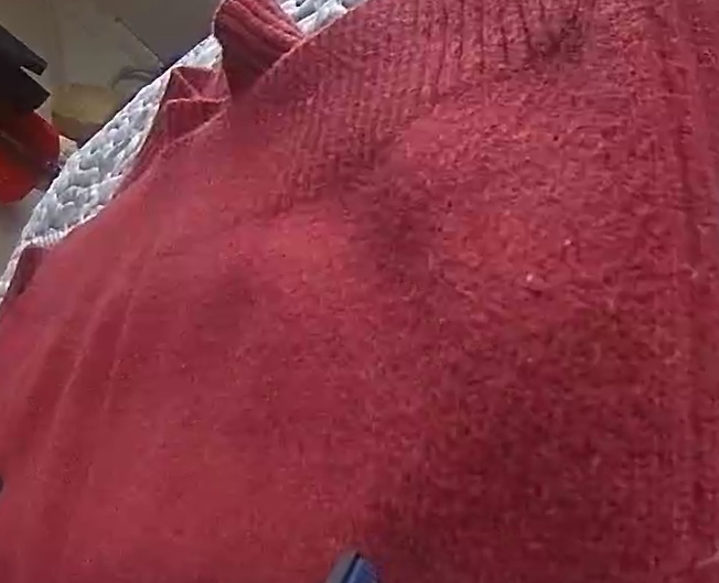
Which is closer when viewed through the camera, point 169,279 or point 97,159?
point 169,279

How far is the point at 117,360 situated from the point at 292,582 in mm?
145

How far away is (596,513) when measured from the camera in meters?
0.086

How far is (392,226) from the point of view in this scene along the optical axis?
0.150m

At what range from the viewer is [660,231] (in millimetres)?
95

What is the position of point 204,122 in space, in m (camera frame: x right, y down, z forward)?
(-0.073, -0.077, 0.299)

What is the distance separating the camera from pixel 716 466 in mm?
79

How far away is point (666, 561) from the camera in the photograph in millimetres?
76

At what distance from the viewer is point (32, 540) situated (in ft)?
0.829

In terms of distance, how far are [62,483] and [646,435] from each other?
23.5 cm

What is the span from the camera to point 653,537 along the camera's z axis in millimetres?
79

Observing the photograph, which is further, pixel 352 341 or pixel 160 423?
pixel 160 423

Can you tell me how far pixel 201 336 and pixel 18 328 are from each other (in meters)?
0.281

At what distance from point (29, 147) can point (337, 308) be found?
7.330ft

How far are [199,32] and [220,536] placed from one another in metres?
2.642

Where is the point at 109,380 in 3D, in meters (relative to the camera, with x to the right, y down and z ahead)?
(-0.097, 0.030, 0.246)

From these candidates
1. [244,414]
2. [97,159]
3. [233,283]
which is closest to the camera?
[244,414]

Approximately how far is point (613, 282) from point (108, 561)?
0.568 ft

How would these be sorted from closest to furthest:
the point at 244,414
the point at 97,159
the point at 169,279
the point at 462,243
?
the point at 462,243
the point at 244,414
the point at 169,279
the point at 97,159

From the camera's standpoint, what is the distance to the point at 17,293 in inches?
18.09

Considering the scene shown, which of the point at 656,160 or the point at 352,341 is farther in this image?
the point at 352,341

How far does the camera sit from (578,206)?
0.108m

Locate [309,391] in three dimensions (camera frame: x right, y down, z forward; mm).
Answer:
(-11, 22, 151)
